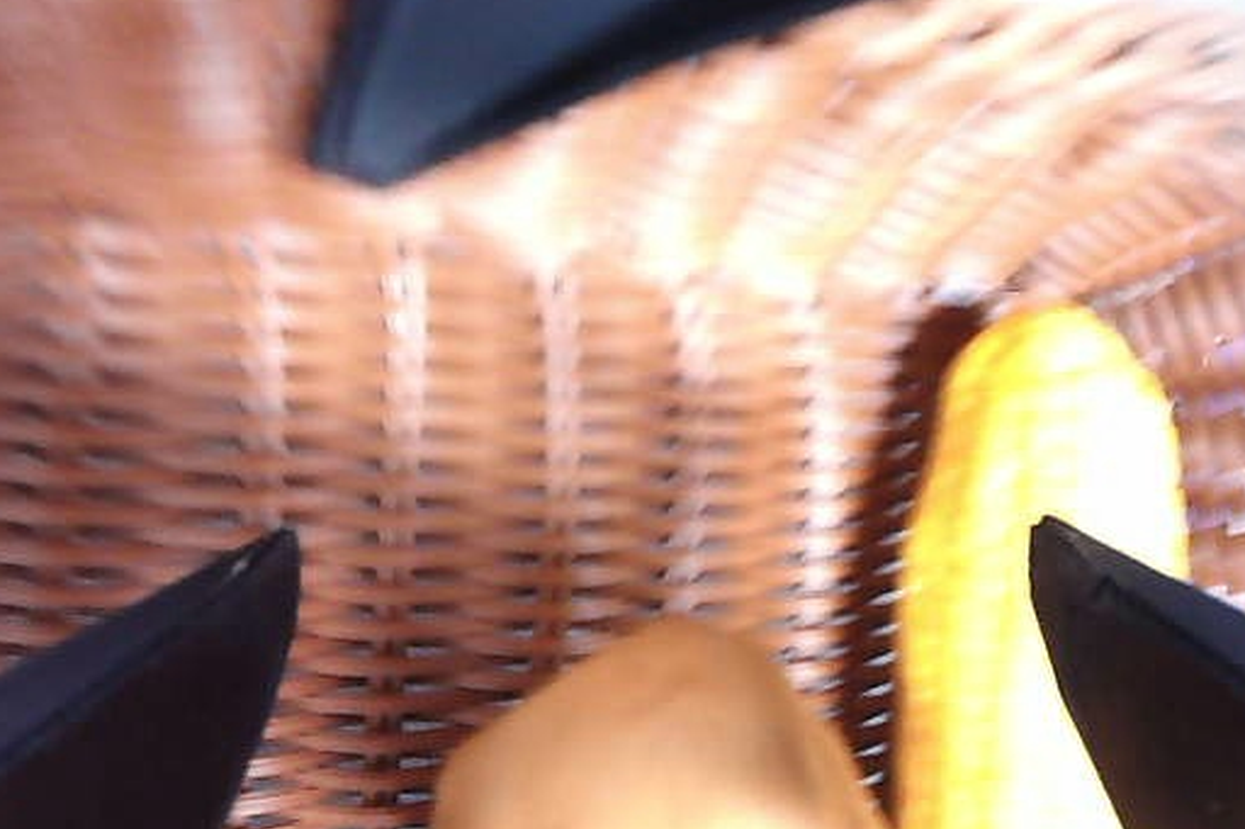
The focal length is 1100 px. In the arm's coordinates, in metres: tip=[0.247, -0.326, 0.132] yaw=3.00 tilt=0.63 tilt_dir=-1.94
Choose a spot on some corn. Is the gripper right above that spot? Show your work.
Corn: at (1041, 429)
Spot straight below the gripper: (610, 578)
Offset right in the image ~ 0.077 m
Offset up in the image ~ 0.027 m
Image right, in the arm's axes = (cos(yaw), sin(yaw)) = (cos(3.00), sin(3.00)) = (-0.990, 0.141)
Image up, in the arm's axes = (-sin(yaw), cos(yaw)) = (-0.141, -0.990)
Move = offset right * image right + offset up * image up = 0.077 * (-0.990, 0.141) + 0.027 * (-0.141, -0.990) = (-0.080, -0.016) m
New position = tip + move = (0.247, -0.326) + (-0.080, -0.016) = (0.167, -0.342) m
Distance to move = sqrt((-0.080)**2 + (-0.016)**2) = 0.082 m
Lined up (within 0.02 m)? 0.082 >= 0.02, so no
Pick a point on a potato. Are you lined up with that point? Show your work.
Potato: at (652, 784)
Spot straight below the gripper: (610, 578)
Offset right in the image ~ -0.003 m
Offset up in the image ~ -0.025 m
Image right, in the arm's axes = (cos(yaw), sin(yaw)) = (cos(3.00), sin(3.00)) = (-0.990, 0.141)
Image up, in the arm's axes = (-sin(yaw), cos(yaw)) = (-0.141, -0.990)
Move = offset right * image right + offset up * image up = -0.003 * (-0.990, 0.141) + (-0.025) * (-0.141, -0.990) = (0.006, 0.024) m
New position = tip + move = (0.247, -0.326) + (0.006, 0.024) = (0.253, -0.302) m
Distance to move = sqrt(0.006**2 + 0.024**2) = 0.025 m
Lined up (within 0.02 m)? 0.025 >= 0.02, so no
